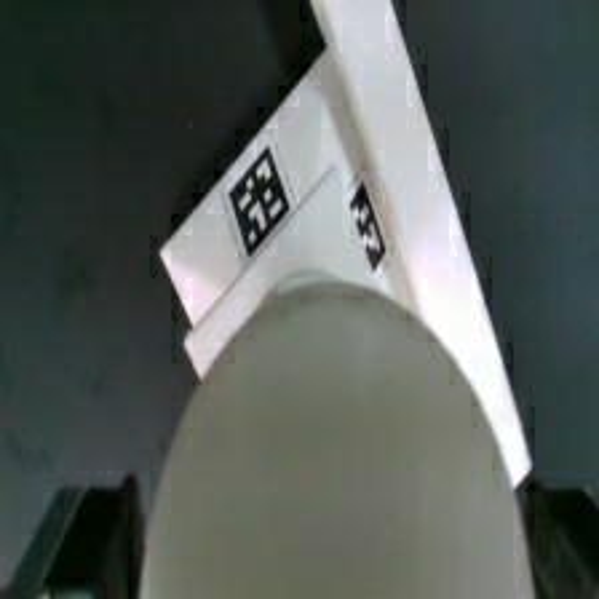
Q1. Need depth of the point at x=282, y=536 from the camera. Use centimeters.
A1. 6.0

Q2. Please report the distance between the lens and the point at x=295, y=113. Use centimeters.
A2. 17.2

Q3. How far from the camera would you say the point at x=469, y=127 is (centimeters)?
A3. 19.1

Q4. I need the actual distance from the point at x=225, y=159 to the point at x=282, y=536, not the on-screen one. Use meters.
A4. 0.140

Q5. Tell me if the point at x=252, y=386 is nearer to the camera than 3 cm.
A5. No

